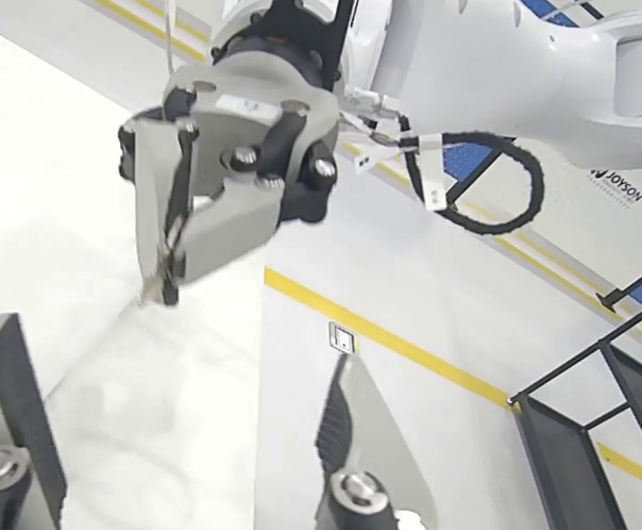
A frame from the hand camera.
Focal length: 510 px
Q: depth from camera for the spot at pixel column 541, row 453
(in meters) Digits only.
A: 2.029
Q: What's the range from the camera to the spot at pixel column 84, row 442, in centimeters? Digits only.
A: 25.9
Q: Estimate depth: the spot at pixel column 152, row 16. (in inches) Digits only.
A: 116.2
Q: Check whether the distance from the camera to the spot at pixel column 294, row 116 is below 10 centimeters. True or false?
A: False.
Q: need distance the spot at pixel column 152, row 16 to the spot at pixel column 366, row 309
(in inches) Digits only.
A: 82.1
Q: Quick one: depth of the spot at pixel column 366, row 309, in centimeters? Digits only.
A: 213.8
